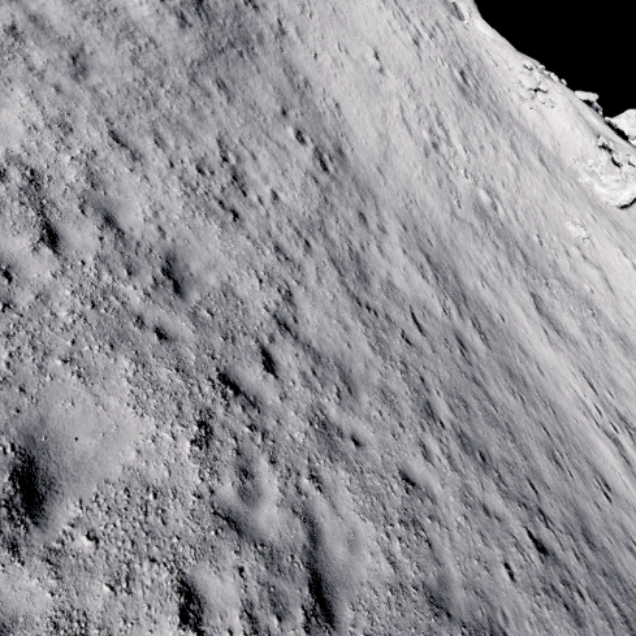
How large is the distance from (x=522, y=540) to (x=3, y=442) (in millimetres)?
10117

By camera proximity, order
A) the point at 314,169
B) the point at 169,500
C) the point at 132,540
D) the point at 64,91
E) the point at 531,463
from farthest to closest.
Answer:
the point at 314,169, the point at 531,463, the point at 64,91, the point at 169,500, the point at 132,540

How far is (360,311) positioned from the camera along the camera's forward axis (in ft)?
35.5

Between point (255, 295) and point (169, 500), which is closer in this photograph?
point (169, 500)

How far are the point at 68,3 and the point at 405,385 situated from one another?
1215cm

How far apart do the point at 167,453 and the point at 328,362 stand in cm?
408

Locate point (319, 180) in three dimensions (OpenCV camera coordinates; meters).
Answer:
(0.04, -4.24, 13.30)

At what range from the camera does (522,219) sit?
2444 cm

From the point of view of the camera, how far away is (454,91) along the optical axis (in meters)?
28.4

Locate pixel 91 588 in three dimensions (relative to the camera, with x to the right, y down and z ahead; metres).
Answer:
(-2.50, 2.99, 4.39)

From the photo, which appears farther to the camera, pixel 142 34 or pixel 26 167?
pixel 142 34

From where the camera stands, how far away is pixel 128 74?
10.4 m

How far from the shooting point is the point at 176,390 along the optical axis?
6.41 meters

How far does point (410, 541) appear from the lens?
7.31m

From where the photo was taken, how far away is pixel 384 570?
6.64m

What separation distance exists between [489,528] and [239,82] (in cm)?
1414

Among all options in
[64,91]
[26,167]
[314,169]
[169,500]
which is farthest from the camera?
[314,169]

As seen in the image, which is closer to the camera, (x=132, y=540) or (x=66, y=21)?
(x=132, y=540)

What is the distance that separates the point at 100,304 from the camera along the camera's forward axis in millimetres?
6555

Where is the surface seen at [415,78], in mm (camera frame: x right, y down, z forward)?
(5677, -13832, 25301)

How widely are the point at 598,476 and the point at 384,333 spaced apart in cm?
935

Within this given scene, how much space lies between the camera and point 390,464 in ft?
26.9

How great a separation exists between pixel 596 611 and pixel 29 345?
12.7m
